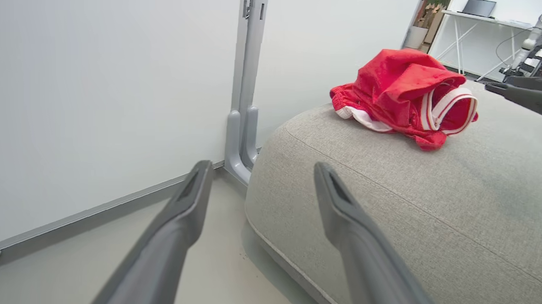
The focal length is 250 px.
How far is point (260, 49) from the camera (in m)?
0.653
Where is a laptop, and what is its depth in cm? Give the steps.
Location: (478, 7)
Endpoints: (465, 5), (492, 9)
Size in pixels = √((492 - 465)² + (9 - 5)²) = 27 px
Actual size ≈ 28.7 cm
Distance = focal length · actual size / size in pixels = 250 · 28.7 / 27 = 265.7 cm
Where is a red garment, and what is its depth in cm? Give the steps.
Location: (404, 98)
Endpoints: (358, 75), (472, 121)
Size in pixels = √((472 - 358)² + (121 - 75)²) = 123 px
Actual size ≈ 18.0 cm
Distance = focal length · actual size / size in pixels = 250 · 18.0 / 123 = 36.6 cm
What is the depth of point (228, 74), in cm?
62.8
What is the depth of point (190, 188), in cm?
9.4
